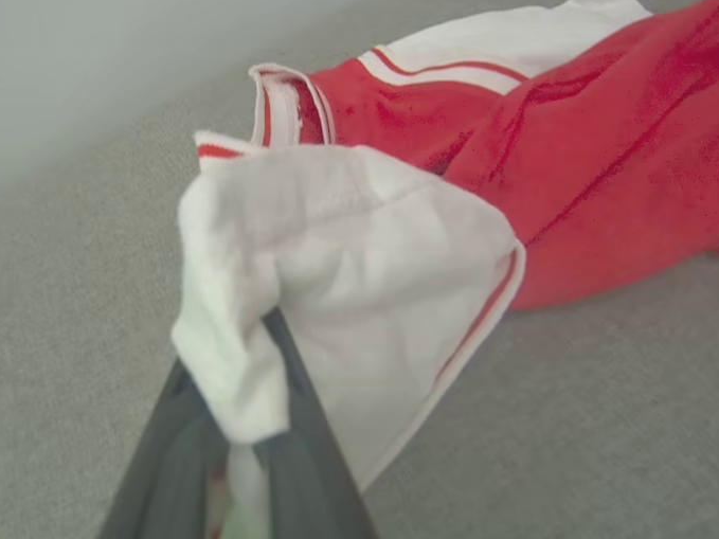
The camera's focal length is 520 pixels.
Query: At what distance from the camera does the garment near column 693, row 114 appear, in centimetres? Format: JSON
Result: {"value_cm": 20.4}
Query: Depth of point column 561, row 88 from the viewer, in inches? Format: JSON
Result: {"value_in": 8.8}
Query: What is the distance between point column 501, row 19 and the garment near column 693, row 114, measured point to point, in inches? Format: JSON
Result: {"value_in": 4.9}
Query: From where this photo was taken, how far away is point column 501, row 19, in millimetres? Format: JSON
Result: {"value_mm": 293}
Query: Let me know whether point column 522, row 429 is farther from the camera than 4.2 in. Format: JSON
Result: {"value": true}
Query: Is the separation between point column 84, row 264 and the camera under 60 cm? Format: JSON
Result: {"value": true}
